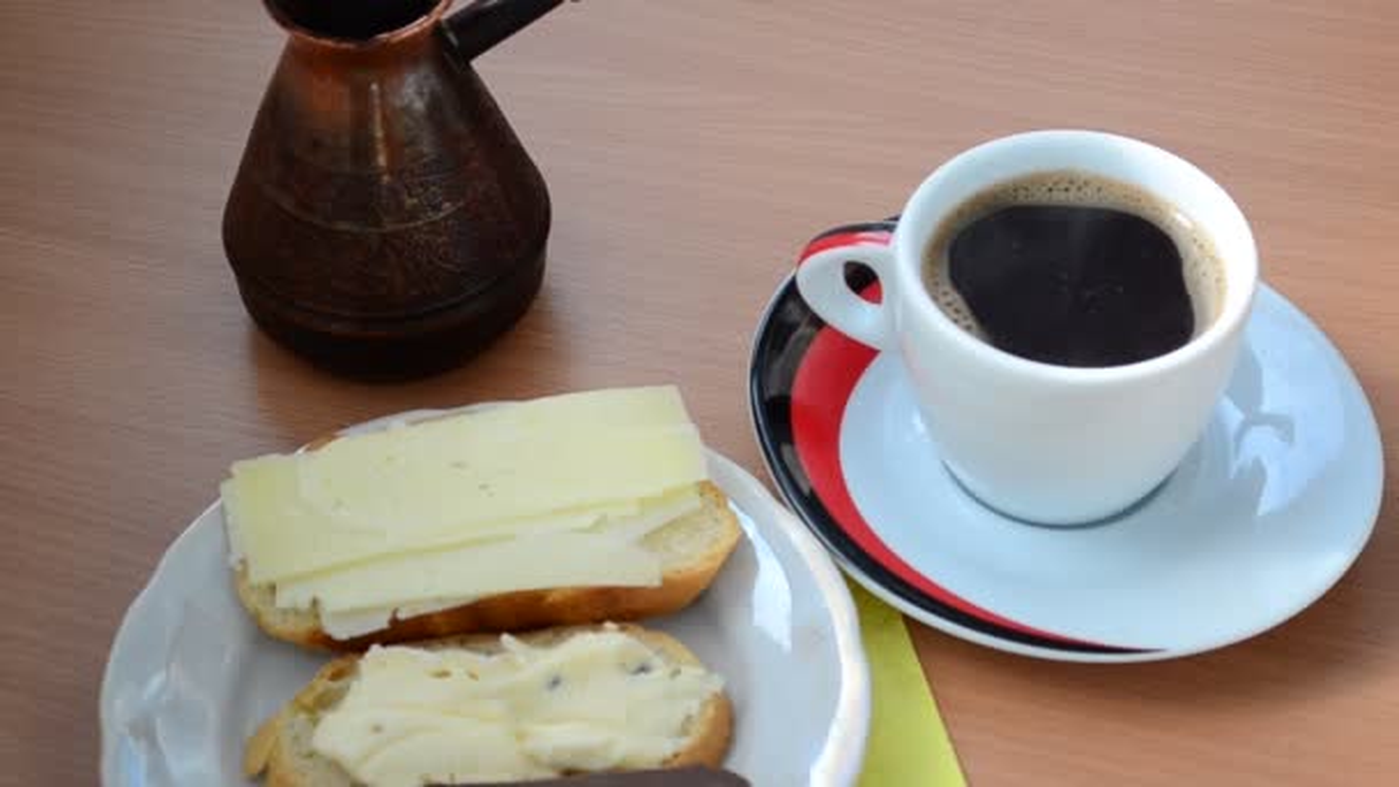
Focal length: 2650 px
### Estimate the white coffee cup at (1045, 403)'s real width, not how big it looks in the image. Measure in millimeters. Roughly is fine.
77

### Next: overall length of the white saucer at (1094, 576). Measure in millimeters. Roughly is fine.
122

### How long is the sliced cheese on bread at (477, 516), as best you can tell in millimeters? Roughly is fine.
97

### How far is the bread slice at (544, 606) located from the white coffee cup at (1045, 403) in millimeters? Roughly is fine.
105

### Actual length of the bread slice at (544, 606), please. Measure in millimeters. Roughly is fine.
93

